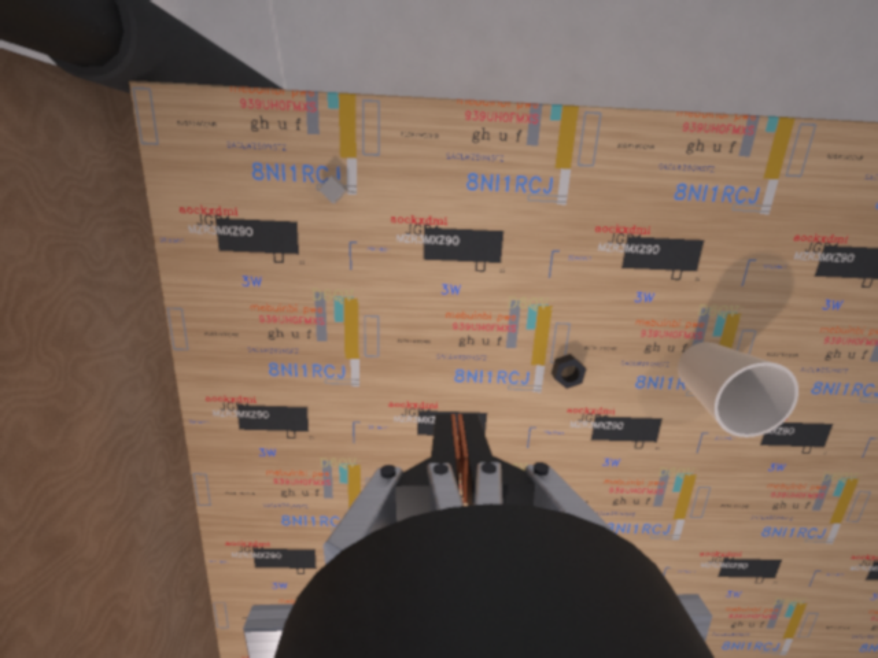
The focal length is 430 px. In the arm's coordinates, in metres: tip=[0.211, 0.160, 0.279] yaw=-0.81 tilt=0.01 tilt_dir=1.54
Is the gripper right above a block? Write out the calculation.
Block: pixel (332, 189)
Going straight down, the gripper lands at: (439, 273)
Error right in the picture: about -0.103 m
Error up in the picture: about 0.084 m
Picture right, in the arm's axes = (cos(yaw), sin(yaw)) = (cos(-0.81), sin(-0.81)) = (0.689, -0.724)
Picture up, in the arm's axes = (-sin(yaw), cos(yaw)) = (0.724, 0.689)
Move = error right * picture right + error up * picture up = -0.103 * (0.689, -0.724) + 0.084 * (0.724, 0.689) = (-0.010, 0.132) m
Target = tip + move = (0.211, 0.160) + (-0.010, 0.132) = (0.201, 0.292) m
Length of the move = sqrt((-0.010)^2 + 0.132^2) = 0.132 m
Lined up (within 0.02 m)? 0.132 >= 0.02, so no
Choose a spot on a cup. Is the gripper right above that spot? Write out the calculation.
Cup: pixel (745, 394)
Going straight down, the gripper lands at: (439, 273)
Error right in the picture: about 0.327 m
Error up in the picture: about -0.122 m
Picture right, in the arm's axes = (cos(yaw), sin(yaw)) = (cos(-0.81), sin(-0.81)) = (0.689, -0.724)
Picture up, in the arm's axes = (-sin(yaw), cos(yaw)) = (0.724, 0.689)
Move = error right * picture right + error up * picture up = 0.327 * (0.689, -0.724) + (-0.122) * (0.724, 0.689) = (0.137, -0.321) m
Target = tip + move = (0.211, 0.160) + (0.137, -0.321) = (0.348, -0.161) m
Length of the move = sqrt(0.137^2 + (-0.321)^2) = 0.349 m
Lined up (within 0.02 m)? 0.349 >= 0.02, so no
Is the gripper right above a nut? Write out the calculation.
Nut: pixel (571, 379)
Going straight down, the gripper lands at: (439, 273)
Error right in the picture: about 0.149 m
Error up in the picture: about -0.119 m
Picture right, in the arm's axes = (cos(yaw), sin(yaw)) = (cos(-0.81), sin(-0.81)) = (0.689, -0.724)
Picture up, in the arm's axes = (-sin(yaw), cos(yaw)) = (0.724, 0.689)
Move = error right * picture right + error up * picture up = 0.149 * (0.689, -0.724) + (-0.119) * (0.724, 0.689) = (0.017, -0.190) m
Target = tip + move = (0.211, 0.160) + (0.017, -0.190) = (0.228, -0.030) m
Length of the move = sqrt(0.017^2 + (-0.190)^2) = 0.191 m
Lined up (within 0.02 m)? 0.191 >= 0.02, so no
